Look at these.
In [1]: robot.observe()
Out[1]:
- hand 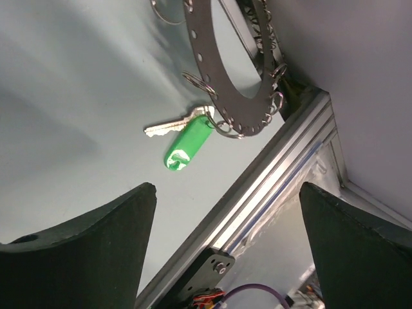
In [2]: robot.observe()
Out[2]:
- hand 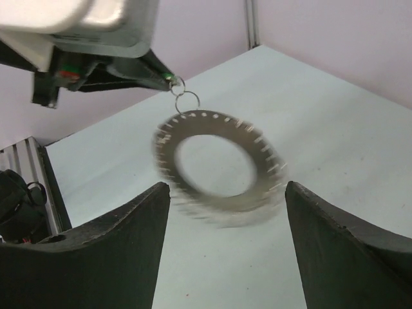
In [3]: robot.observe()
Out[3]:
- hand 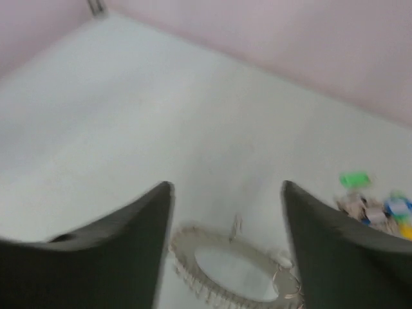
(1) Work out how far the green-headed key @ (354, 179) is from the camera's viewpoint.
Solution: 44.1 cm
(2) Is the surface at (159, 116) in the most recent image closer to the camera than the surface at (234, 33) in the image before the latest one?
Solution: yes
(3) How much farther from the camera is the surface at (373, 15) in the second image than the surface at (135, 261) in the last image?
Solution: 45.4 cm
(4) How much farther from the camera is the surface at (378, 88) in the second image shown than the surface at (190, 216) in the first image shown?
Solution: 35.0 cm
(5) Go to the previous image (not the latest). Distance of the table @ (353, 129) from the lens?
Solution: 55.8 cm
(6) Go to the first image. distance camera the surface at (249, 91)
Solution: 22.3 cm
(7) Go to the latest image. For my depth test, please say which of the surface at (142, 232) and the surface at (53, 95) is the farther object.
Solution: the surface at (53, 95)
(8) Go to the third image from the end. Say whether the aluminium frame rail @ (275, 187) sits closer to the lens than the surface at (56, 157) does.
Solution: no
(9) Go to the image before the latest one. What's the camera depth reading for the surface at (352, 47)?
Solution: 62.4 cm
